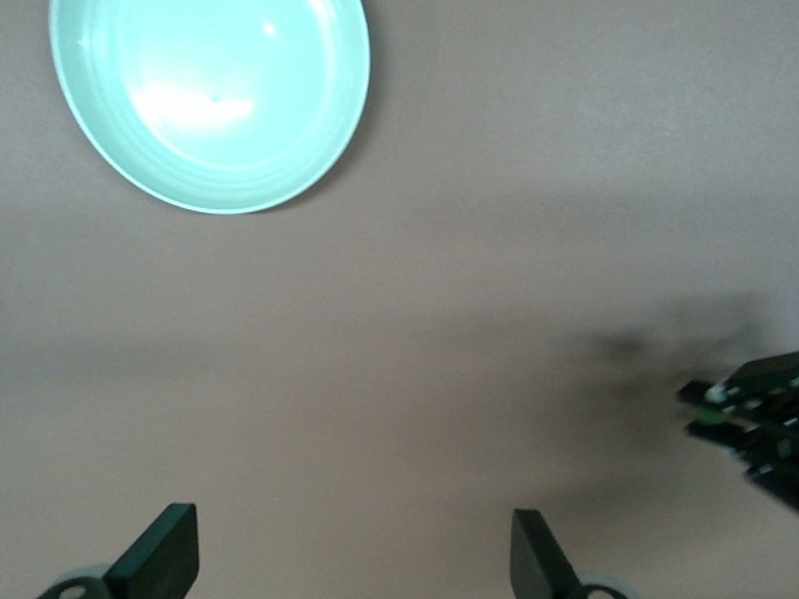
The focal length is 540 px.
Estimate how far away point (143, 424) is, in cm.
44.2
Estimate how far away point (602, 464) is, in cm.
47.6
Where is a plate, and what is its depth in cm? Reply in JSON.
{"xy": [223, 103], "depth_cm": 36.6}
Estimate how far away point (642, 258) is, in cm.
42.0
